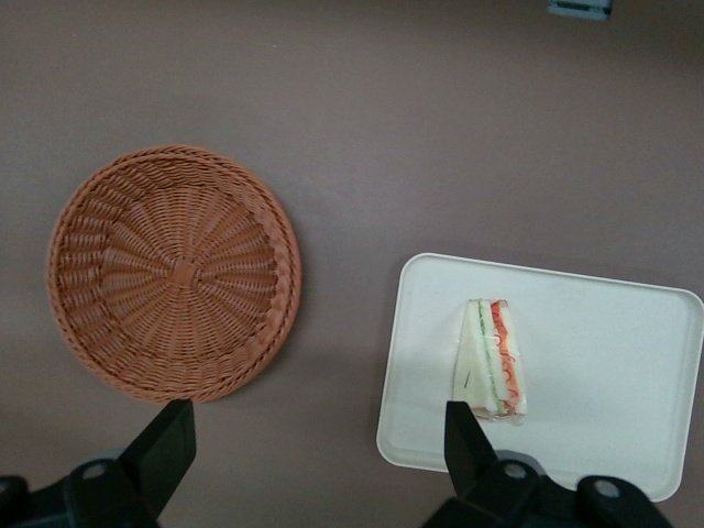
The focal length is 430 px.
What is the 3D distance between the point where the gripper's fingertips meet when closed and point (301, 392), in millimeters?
385

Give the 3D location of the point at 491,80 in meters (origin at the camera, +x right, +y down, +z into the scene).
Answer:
(0.168, -0.233, 0.523)

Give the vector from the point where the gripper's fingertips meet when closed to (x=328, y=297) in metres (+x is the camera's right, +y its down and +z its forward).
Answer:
(-0.021, -0.018, 0.366)

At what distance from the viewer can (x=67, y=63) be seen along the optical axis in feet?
1.750

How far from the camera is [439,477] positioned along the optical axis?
52.9 cm

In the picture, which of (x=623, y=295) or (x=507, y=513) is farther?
(x=623, y=295)

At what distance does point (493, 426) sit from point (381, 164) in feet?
1.156

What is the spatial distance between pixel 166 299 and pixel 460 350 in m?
0.364

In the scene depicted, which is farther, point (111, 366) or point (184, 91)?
point (184, 91)

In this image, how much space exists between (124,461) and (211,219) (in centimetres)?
43.4

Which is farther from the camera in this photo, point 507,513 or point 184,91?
point 184,91

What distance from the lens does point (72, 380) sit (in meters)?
0.538

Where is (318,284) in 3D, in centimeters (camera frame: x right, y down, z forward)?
(-4.5, 1.8, 52.9)

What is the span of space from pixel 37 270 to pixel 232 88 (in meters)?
0.337

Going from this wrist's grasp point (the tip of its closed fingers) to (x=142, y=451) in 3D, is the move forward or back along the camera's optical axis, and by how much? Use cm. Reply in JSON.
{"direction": "back", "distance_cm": 5.0}

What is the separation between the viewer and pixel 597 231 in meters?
0.522

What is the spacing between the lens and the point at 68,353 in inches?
21.17

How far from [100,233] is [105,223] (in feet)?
0.043

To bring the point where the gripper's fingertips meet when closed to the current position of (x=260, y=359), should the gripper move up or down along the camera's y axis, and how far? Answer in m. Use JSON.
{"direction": "down", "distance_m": 0.048}

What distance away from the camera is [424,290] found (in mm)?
526

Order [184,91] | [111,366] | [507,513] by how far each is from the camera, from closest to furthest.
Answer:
[507,513] < [111,366] < [184,91]

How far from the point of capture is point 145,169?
48.9 cm

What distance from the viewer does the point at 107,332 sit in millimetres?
516

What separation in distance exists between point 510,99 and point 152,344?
1.751 feet

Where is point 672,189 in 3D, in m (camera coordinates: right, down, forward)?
(0.389, -0.098, 0.519)

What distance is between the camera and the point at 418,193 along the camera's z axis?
1.725ft

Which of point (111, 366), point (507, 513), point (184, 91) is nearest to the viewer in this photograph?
point (507, 513)
